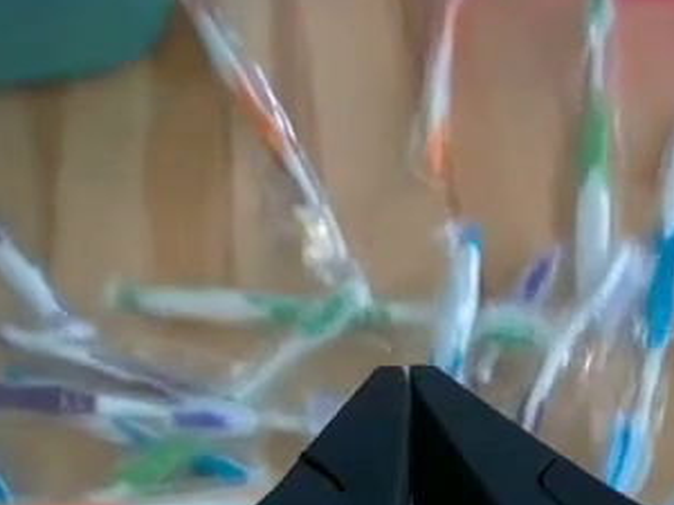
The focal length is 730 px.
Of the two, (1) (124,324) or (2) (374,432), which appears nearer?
(2) (374,432)

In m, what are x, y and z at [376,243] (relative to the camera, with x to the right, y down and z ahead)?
(0.017, -0.004, 0.320)

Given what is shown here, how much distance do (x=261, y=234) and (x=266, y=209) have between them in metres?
0.013

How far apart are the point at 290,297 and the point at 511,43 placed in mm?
172

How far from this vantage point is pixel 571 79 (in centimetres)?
35.0

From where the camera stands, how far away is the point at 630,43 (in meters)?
0.356

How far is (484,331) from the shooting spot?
0.907 feet

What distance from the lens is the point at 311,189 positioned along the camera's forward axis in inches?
13.10

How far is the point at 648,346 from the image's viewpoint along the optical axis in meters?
0.275

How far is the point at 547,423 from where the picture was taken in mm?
270

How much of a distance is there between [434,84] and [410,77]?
0.063ft

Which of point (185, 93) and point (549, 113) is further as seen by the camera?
point (185, 93)

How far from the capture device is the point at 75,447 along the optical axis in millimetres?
282

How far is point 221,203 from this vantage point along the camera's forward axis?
0.342 metres

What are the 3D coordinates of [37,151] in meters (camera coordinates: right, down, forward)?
(-0.151, -0.051, 0.373)

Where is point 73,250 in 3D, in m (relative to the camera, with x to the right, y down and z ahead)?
(-0.122, -0.001, 0.340)

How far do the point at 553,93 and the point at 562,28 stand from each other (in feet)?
0.139

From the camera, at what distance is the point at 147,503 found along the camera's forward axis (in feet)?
0.846

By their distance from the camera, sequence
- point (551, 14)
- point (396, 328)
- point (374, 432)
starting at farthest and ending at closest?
point (551, 14) > point (396, 328) > point (374, 432)

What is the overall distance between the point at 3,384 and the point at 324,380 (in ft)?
0.414

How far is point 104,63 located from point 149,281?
5.19 inches

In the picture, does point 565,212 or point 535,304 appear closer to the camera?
point 535,304

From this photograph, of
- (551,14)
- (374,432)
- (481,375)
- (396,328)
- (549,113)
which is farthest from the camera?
(551,14)
